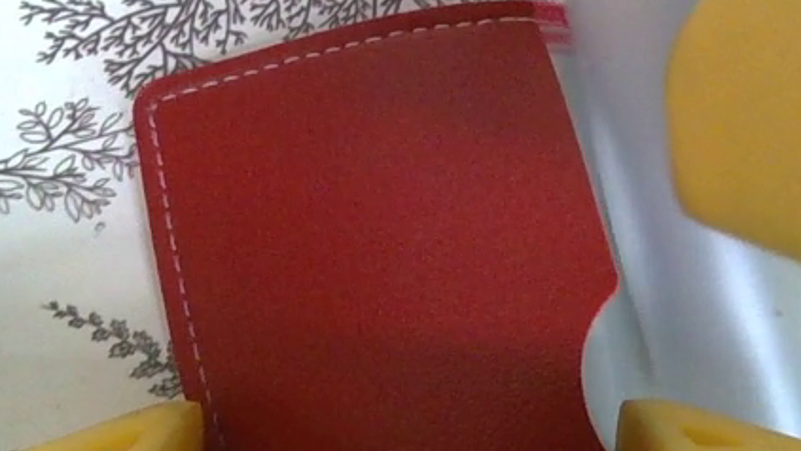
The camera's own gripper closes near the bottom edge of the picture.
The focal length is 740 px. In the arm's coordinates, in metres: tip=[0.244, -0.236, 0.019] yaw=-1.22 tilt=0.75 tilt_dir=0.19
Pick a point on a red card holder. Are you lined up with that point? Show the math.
Red card holder: at (385, 268)
Where the gripper would land if it went straight down: (410, 435)
Offset right in the image: about -0.004 m
Offset up in the image: about 0.022 m
Image right, in the arm's axes = (cos(yaw), sin(yaw)) = (cos(-1.22), sin(-1.22)) = (0.344, -0.939)
Image up, in the arm's axes = (-sin(yaw), cos(yaw)) = (0.939, 0.344)
Move = offset right * image right + offset up * image up = -0.004 * (0.344, -0.939) + 0.022 * (0.939, 0.344) = (0.019, 0.011) m
New position = tip + move = (0.244, -0.236) + (0.019, 0.011) = (0.263, -0.225) m
Length of the move = sqrt(0.019^2 + 0.011^2) = 0.022 m
Lined up (within 0.02 m)? 0.022 >= 0.02, so no
